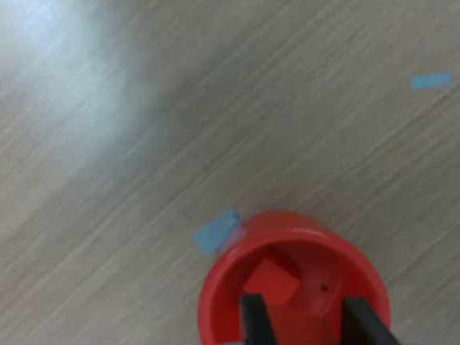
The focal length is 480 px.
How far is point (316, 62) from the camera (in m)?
0.30
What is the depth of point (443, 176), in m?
0.30
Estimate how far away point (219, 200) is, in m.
0.32
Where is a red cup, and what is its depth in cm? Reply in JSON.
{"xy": [287, 259], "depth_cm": 30.8}
